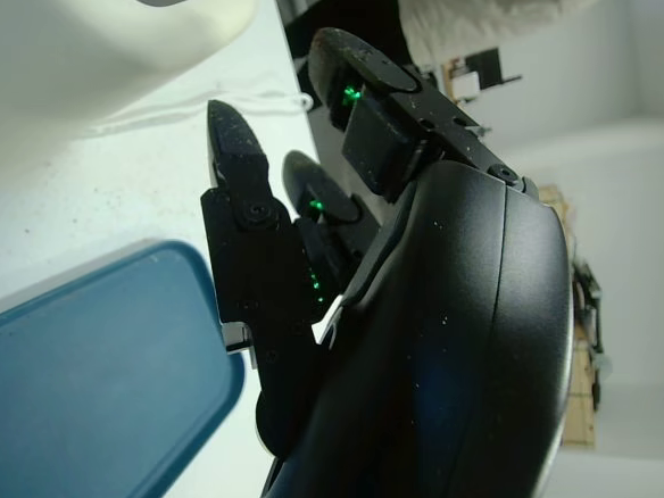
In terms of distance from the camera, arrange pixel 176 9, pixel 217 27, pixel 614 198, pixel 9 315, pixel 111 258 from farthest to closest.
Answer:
pixel 614 198
pixel 111 258
pixel 9 315
pixel 217 27
pixel 176 9

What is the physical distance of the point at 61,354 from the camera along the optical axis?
0.203 metres

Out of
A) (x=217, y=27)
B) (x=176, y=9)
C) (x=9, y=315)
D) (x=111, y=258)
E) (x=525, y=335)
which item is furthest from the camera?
(x=111, y=258)

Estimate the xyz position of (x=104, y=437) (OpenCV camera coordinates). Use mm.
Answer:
(-148, 122, 220)

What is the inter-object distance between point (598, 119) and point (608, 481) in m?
2.691

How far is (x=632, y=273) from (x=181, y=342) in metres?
3.239

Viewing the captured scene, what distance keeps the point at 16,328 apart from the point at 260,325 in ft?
0.644

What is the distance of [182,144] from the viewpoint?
1.003 feet

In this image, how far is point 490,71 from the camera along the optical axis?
8.388ft

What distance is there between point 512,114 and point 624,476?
284.3 cm

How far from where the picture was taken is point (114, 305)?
234mm

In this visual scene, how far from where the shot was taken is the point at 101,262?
232 millimetres

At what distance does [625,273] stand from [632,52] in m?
1.593

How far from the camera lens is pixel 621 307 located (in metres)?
2.592

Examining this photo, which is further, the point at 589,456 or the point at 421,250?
the point at 589,456

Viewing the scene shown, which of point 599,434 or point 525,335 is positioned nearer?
point 525,335

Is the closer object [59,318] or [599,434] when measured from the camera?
[59,318]

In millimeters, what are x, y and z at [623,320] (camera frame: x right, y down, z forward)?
(2215, 539, 2611)

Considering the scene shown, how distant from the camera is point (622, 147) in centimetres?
235.1

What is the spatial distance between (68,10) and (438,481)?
13.0 centimetres

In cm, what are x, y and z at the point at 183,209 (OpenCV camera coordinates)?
(-13.2, -3.5, 30.1)

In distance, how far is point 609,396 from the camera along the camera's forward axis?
280.9 cm

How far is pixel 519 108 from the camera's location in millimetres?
2667
